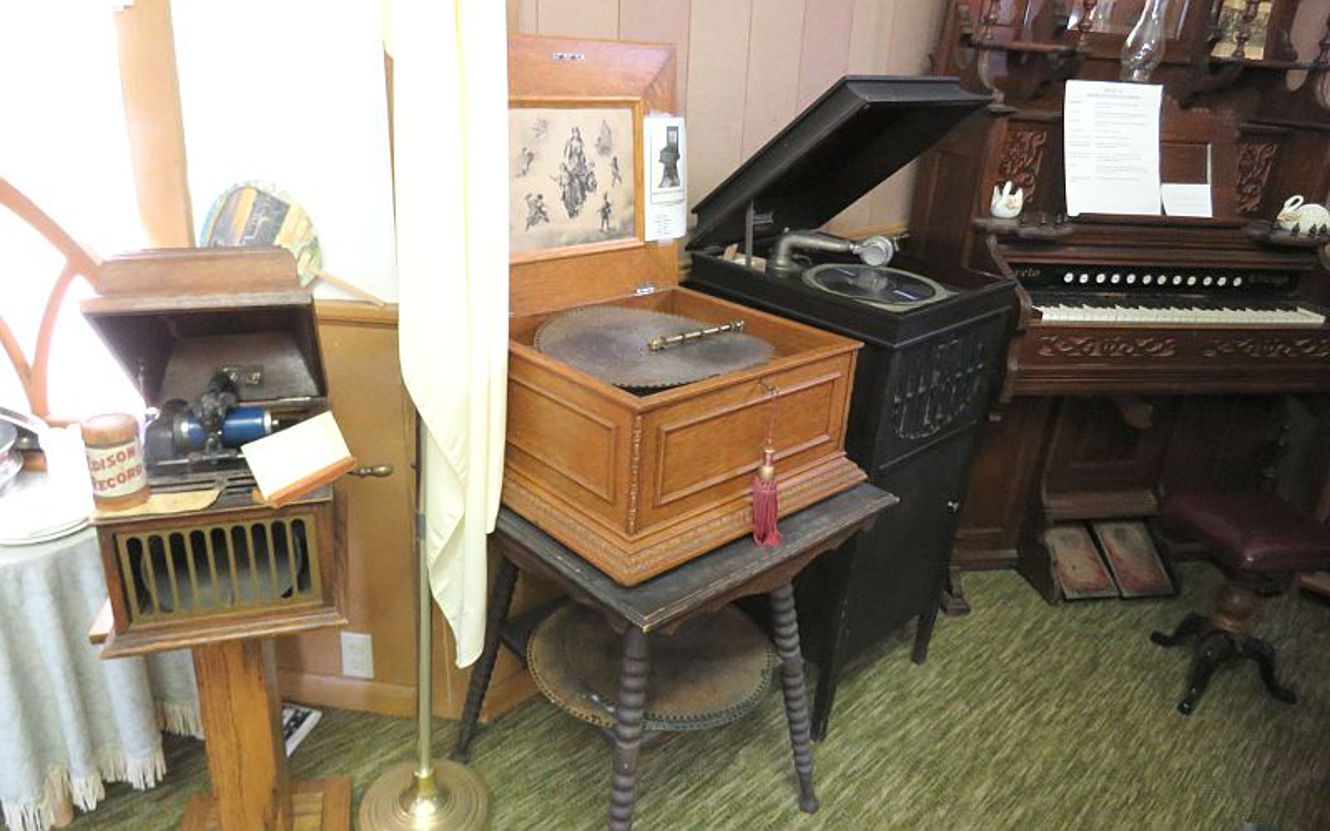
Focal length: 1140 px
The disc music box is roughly 1.8 feet across.
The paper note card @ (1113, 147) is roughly 0.7 feet across.
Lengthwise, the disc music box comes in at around 2.7 feet.
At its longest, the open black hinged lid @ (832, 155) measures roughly 1.8 feet.
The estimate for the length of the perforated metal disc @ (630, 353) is 1.2 feet.
